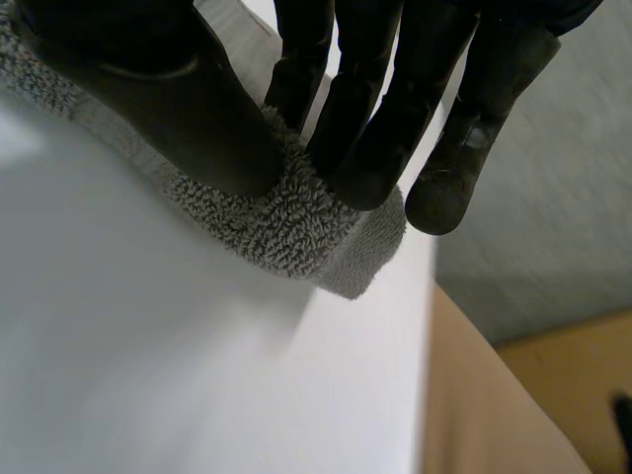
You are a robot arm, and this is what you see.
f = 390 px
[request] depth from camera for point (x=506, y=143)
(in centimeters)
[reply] about 62.7 centimeters
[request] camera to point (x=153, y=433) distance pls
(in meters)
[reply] about 0.145 meters
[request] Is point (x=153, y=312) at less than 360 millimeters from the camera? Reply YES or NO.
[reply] YES
